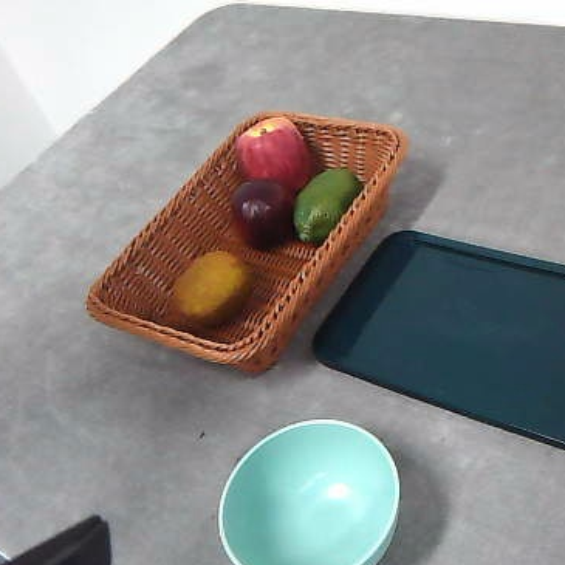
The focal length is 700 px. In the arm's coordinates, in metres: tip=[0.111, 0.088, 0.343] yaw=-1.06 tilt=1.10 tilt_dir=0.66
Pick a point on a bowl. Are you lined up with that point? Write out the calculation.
Bowl: at (310, 505)
Spot straight below the gripper: below the image
Gap right in the image ≈ -0.125 m
Gap up in the image ≈ 0.189 m
Image right, in the arm's axes = (cos(yaw), sin(yaw)) = (cos(-1.06), sin(-1.06)) = (0.489, -0.872)
Image up, in the arm's axes = (-sin(yaw), cos(yaw)) = (0.872, 0.489)
Move = gap right · image right + gap up · image up = -0.125 · (0.489, -0.872) + 0.189 · (0.872, 0.489) = (0.104, 0.201) m
New position = tip + move = (0.111, 0.088) + (0.104, 0.201) = (0.215, 0.289) m
Length of the move = √(0.104² + 0.201²) = 0.226 m
Lined up (within 0.02 m)? 0.226 ≥ 0.02, so no
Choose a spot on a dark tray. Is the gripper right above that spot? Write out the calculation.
Dark tray: at (502, 339)
Spot straight below the gripper: below the image
Gap right in the image ≈ 0.025 m
Gap up in the image ≈ 0.322 m
Image right, in the arm's axes = (cos(yaw), sin(yaw)) = (cos(-1.06), sin(-1.06)) = (0.489, -0.872)
Image up, in the arm's axes = (-sin(yaw), cos(yaw)) = (0.872, 0.489)
Move = gap right · image right + gap up · image up = 0.025 · (0.489, -0.872) + 0.322 · (0.872, 0.489) = (0.293, 0.136) m
New position = tip + move = (0.111, 0.088) + (0.293, 0.136) = (0.404, 0.224) m
Length of the move = √(0.293² + 0.136²) = 0.323 m
Lined up (within 0.02 m)? 0.323 ≥ 0.02, so no
